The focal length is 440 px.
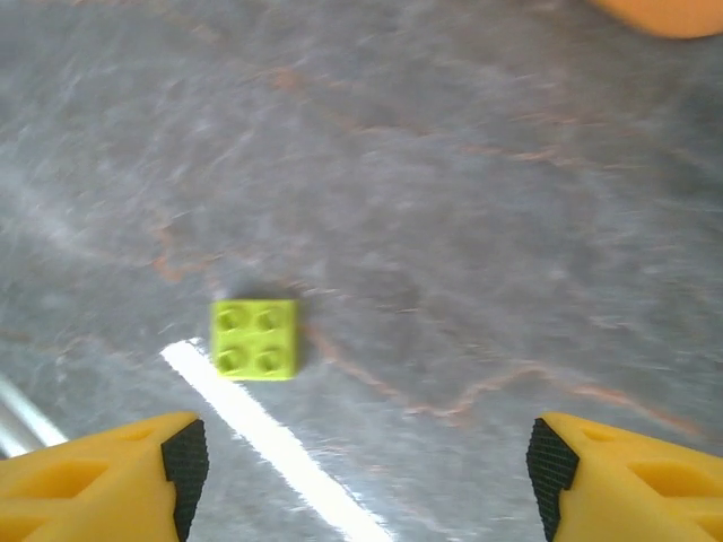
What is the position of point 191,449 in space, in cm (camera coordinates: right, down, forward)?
(-3.4, 3.6, 8.6)

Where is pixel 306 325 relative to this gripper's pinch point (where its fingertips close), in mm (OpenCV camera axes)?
(-26, -10, 100)

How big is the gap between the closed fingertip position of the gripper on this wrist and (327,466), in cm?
11.0

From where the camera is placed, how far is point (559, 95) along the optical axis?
194 mm

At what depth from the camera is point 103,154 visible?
0.202 meters

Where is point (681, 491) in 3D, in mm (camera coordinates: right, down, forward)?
(50, 36, 69)

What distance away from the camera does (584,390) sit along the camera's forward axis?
18.7cm

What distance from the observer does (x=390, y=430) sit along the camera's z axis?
18.9 cm

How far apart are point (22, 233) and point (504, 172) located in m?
0.222

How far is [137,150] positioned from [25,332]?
0.097 meters

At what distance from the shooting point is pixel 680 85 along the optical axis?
0.192 meters

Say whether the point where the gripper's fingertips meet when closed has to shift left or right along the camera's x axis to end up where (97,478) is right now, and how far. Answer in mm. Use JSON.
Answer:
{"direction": "left", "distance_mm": 40}

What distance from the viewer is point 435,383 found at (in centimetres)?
19.0

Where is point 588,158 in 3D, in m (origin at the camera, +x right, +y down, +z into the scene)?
(0.097, -0.048, 0.192)

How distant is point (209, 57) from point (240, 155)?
49 mm

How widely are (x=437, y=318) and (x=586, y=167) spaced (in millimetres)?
93

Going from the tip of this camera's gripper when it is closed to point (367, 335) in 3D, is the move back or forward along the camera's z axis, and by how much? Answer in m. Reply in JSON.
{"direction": "forward", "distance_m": 0.099}

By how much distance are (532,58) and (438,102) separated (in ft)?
0.152

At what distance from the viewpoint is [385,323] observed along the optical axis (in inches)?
7.56

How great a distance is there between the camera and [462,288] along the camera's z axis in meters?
0.191

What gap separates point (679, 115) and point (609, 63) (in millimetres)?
38

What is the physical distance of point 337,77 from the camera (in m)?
0.199
